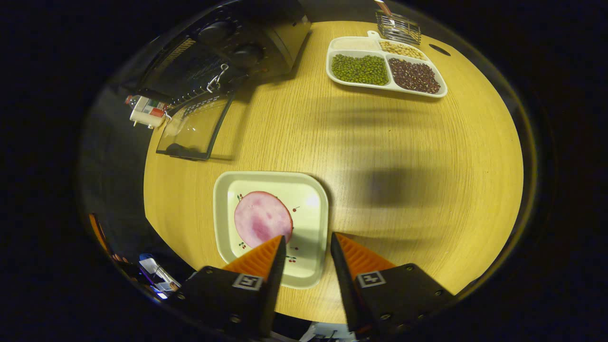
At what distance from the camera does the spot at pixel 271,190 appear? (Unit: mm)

Somewhere near 177 millimeters.

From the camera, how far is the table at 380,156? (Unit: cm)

14.8 centimeters.

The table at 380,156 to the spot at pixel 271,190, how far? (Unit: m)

Around 0.131 meters, point to point.

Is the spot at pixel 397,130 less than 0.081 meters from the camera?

nope

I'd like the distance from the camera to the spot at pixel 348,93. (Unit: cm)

Its depth is about 16.3 centimeters.

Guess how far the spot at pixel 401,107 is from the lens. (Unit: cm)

It's about 14.2 centimeters away.

